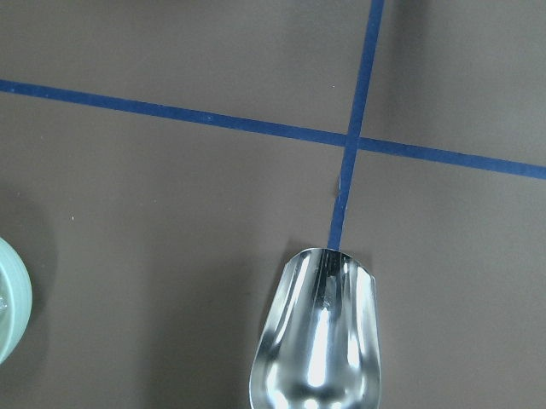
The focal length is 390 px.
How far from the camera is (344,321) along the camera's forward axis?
302mm

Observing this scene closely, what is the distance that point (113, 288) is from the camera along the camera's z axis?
0.33 metres

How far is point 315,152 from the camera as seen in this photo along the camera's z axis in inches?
12.64

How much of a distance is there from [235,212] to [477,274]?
0.20 m

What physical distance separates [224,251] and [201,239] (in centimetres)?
2.2

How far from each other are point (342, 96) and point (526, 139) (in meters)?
0.15

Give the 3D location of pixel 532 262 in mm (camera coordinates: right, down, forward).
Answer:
(208, 48, 316)

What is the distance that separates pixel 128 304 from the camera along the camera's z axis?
33.4 centimetres

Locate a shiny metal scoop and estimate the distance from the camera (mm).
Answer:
[315, 340], 299 mm

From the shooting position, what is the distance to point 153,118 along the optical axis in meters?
0.33

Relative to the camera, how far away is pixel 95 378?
0.34 metres

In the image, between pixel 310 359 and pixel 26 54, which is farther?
pixel 26 54

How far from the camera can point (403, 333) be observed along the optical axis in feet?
1.06

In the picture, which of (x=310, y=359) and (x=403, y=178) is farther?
(x=403, y=178)

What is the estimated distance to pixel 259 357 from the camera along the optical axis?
0.30 meters

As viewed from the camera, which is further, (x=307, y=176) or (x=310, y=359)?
(x=307, y=176)

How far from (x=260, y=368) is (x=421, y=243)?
16.1 centimetres

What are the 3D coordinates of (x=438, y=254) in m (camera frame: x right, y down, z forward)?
(0.133, 0.041, 0.319)
